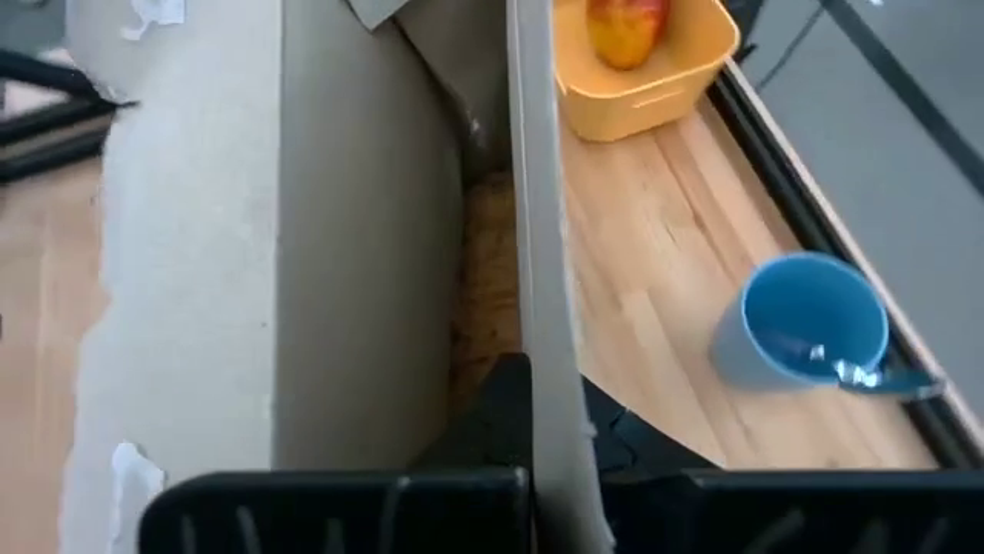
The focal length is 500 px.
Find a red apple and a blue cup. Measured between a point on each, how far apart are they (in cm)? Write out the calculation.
Red apple: at (629, 30), depth: about 43.3 cm
Blue cup: at (800, 325), depth: about 34.2 cm
Difference in the image plane: about 26.7 cm
Depth difference = 43.3 - 34.2 = 9.1 cm
Total distance = sqrt(difference in the image plane^2 + depth difference^2) = sqrt(26.7^2 + 9.1^2) = 28.2 cm
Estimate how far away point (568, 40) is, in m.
0.504
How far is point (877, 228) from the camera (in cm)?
128.8
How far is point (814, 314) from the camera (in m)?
0.330
